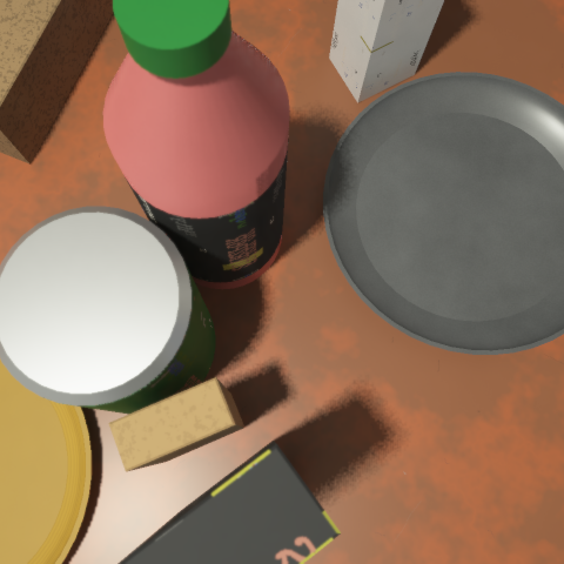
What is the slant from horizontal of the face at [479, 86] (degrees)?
About 38°

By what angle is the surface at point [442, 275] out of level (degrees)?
About 0°

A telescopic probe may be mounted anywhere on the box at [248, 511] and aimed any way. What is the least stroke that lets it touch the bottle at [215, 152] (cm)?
About 8.2cm

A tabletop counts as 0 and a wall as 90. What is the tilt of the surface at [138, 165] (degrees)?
About 62°

